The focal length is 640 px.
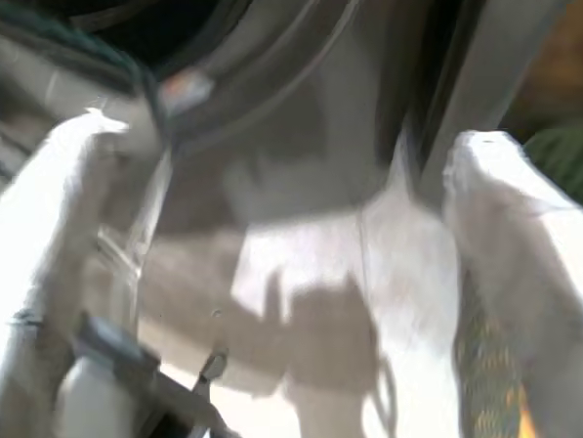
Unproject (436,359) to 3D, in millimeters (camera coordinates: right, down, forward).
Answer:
(181, 177, 848)

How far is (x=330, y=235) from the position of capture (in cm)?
90.8

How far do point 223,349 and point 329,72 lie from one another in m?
0.46

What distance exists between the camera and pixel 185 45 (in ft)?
1.74

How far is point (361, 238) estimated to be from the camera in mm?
904

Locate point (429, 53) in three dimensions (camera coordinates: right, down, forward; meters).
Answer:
(0.128, -0.157, 0.606)

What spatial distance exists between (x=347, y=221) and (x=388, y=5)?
1.524 ft

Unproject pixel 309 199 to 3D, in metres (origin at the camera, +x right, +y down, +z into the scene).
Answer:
(0.020, -0.026, 0.831)

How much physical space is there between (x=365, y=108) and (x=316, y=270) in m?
0.33

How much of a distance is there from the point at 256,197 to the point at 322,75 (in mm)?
269

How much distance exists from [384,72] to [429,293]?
39.2 centimetres

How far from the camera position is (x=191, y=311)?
2.911 feet

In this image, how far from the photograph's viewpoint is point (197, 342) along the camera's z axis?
0.87m

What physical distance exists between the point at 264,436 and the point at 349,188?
335 mm

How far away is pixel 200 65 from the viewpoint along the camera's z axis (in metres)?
0.55

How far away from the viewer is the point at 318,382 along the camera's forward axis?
848 millimetres

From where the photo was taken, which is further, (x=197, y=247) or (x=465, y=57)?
(x=197, y=247)

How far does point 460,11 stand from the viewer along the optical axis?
1.705ft

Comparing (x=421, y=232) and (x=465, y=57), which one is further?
(x=421, y=232)

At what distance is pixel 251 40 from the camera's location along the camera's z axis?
1.727 ft

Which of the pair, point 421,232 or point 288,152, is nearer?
point 288,152
